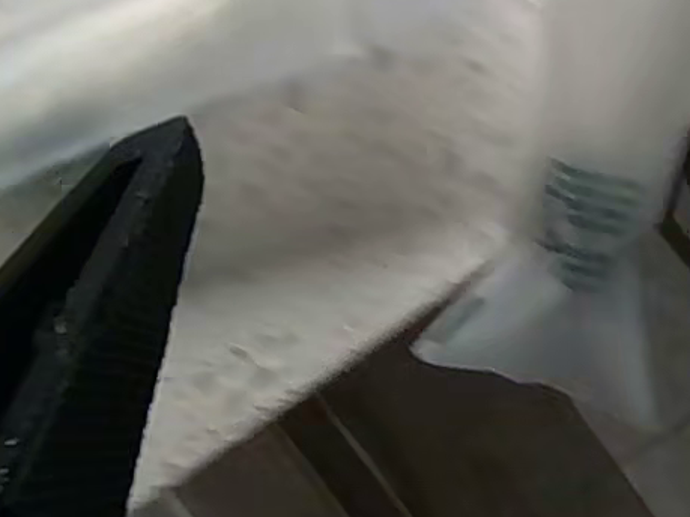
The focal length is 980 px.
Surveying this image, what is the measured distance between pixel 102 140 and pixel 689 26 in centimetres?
9.5

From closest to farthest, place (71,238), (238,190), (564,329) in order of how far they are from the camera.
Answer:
1. (71,238)
2. (564,329)
3. (238,190)

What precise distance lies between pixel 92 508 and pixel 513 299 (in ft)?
0.245

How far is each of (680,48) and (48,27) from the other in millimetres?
105

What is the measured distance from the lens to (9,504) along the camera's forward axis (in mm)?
77

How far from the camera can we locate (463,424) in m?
1.012

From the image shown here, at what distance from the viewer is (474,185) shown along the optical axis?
0.540ft

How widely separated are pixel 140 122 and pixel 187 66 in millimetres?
11

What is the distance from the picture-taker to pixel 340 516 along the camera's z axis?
486 mm

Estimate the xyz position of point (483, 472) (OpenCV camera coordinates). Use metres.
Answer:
(0.145, 0.222, 1.021)

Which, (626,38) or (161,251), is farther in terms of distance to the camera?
(626,38)

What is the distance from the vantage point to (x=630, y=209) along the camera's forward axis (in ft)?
0.463

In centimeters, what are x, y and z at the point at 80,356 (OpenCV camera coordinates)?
(-2.3, 0.9, 9.1)

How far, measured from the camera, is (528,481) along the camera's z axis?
1015 mm

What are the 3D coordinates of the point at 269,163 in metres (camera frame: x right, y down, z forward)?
(-0.013, -0.017, 0.171)

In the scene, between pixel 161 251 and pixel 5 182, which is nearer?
pixel 161 251

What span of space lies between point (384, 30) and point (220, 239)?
0.048m

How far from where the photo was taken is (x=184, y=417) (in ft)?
0.606

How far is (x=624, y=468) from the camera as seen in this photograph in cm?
100.8

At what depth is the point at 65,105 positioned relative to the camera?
0.156 meters

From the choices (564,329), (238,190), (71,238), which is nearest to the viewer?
(71,238)
